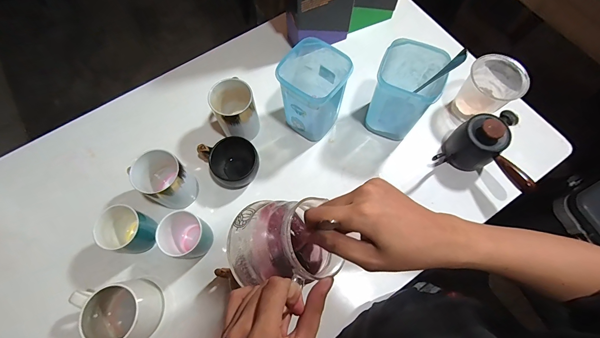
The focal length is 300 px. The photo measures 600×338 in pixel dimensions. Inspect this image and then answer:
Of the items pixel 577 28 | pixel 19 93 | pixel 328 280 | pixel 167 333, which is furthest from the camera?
pixel 19 93

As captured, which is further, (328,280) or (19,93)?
(19,93)

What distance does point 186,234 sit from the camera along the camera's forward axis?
493mm

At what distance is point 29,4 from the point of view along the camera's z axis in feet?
6.049

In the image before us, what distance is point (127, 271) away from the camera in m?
0.489

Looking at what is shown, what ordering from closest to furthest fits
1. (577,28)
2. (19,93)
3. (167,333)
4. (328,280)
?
(328,280) → (167,333) → (577,28) → (19,93)

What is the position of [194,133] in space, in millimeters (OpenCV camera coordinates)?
(-201, -69, 571)

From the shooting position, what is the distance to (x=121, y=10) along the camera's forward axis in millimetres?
1876

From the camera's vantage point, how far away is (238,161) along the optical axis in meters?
0.541

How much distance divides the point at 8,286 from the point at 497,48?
62.93 inches

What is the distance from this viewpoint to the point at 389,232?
0.787 ft

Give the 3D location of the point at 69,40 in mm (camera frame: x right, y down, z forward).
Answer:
(-1347, -752, 1742)

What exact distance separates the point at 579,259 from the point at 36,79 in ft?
7.816

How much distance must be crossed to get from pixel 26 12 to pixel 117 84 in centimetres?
78.9

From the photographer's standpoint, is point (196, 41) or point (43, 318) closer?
point (43, 318)

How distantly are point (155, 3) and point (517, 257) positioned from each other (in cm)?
232.9

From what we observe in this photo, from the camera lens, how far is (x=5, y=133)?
1.541 meters

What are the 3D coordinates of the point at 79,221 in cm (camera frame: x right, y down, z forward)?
(-39.1, 9.4, 53.0)

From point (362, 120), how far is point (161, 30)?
186.7 centimetres

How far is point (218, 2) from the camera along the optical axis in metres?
1.975

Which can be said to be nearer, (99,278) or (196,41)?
(99,278)

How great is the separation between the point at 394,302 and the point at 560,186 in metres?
0.631

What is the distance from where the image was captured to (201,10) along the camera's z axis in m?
1.973
